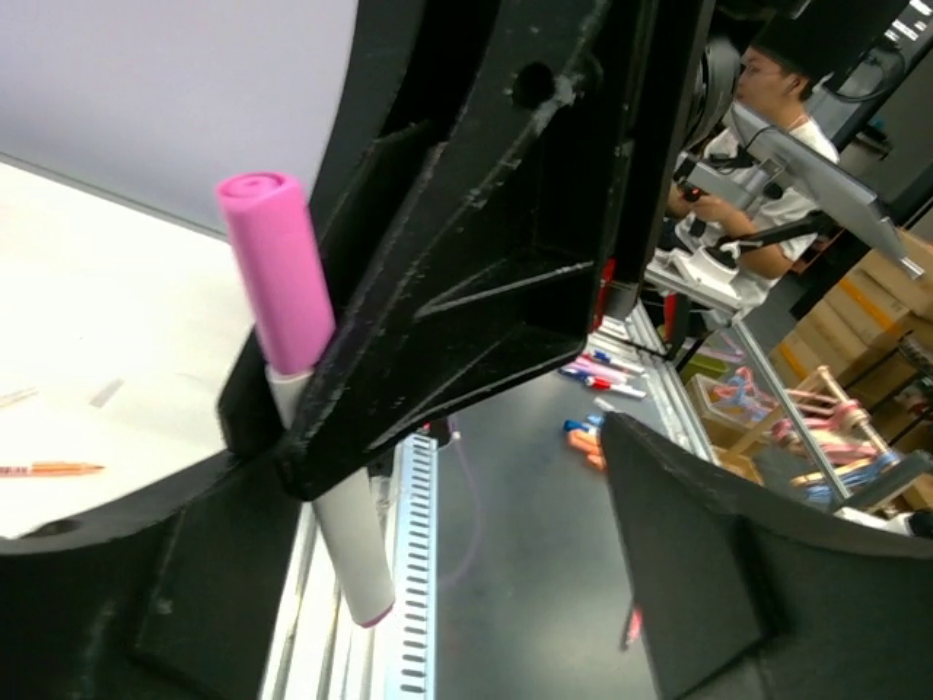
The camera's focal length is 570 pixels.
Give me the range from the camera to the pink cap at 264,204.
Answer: 7.5cm.
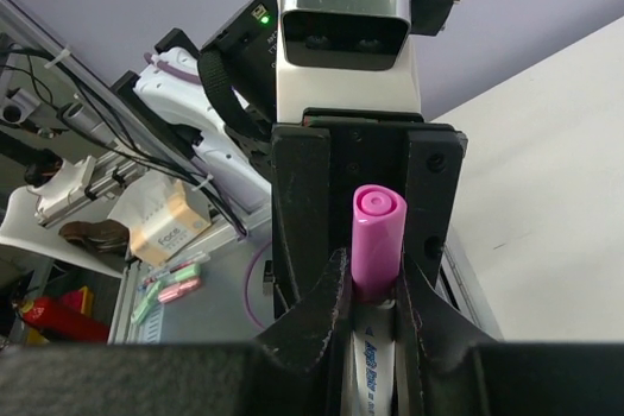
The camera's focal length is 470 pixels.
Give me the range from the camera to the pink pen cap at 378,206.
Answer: 10.3cm.
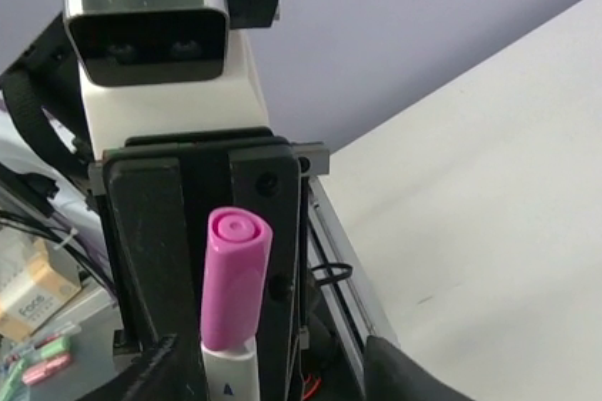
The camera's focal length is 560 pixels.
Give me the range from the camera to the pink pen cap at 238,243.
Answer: 10.1cm.
